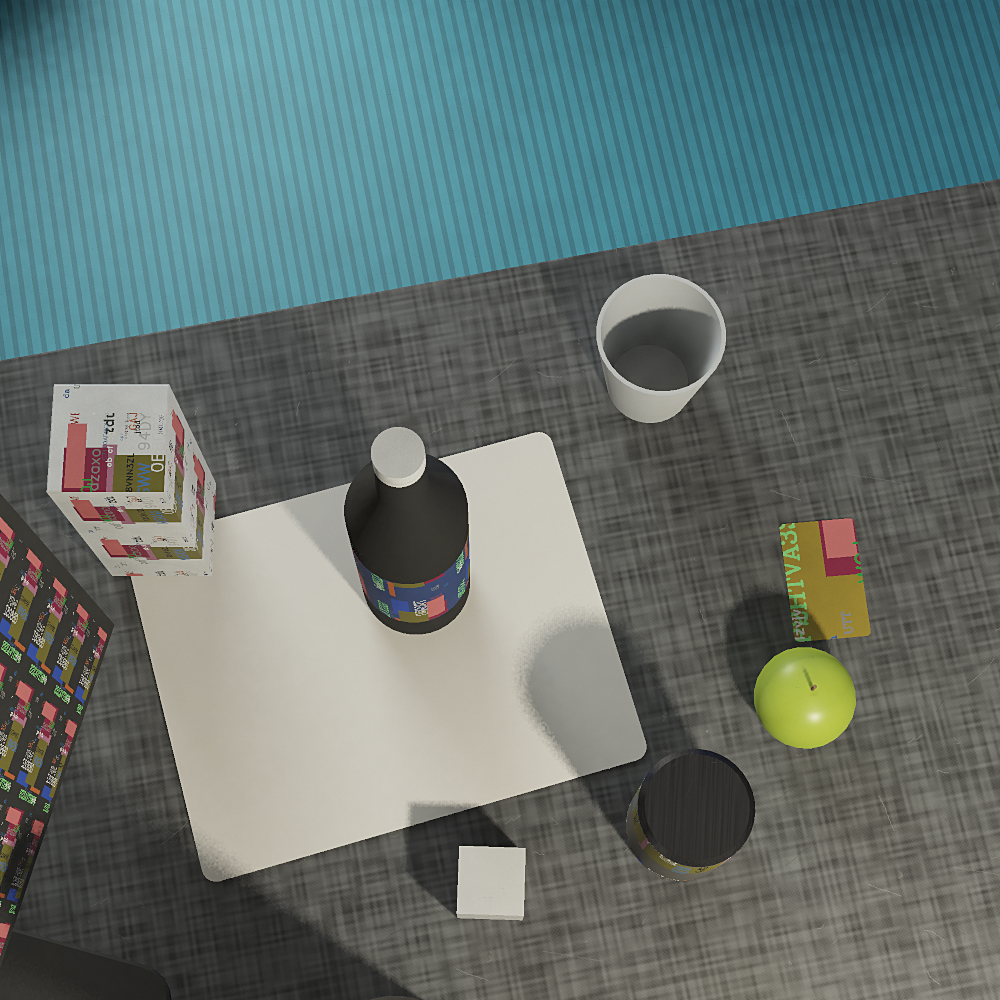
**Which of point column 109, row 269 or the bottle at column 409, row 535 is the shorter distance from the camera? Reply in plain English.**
Of the two, point column 109, row 269 and the bottle at column 409, row 535, the one nearest the camera is the bottle at column 409, row 535.

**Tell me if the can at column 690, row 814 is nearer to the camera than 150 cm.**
yes

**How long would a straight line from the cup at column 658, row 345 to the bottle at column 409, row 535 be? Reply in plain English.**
From the cup at column 658, row 345 to the bottle at column 409, row 535 it is 34 cm.

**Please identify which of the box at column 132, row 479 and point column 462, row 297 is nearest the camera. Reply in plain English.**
Between the box at column 132, row 479 and point column 462, row 297, the one closer to the camera is the box at column 132, row 479.

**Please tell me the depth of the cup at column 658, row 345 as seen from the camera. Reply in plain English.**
From the lens, the cup at column 658, row 345 is about 138 cm away.

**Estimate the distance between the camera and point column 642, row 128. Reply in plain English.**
The depth at point column 642, row 128 is 211 cm.

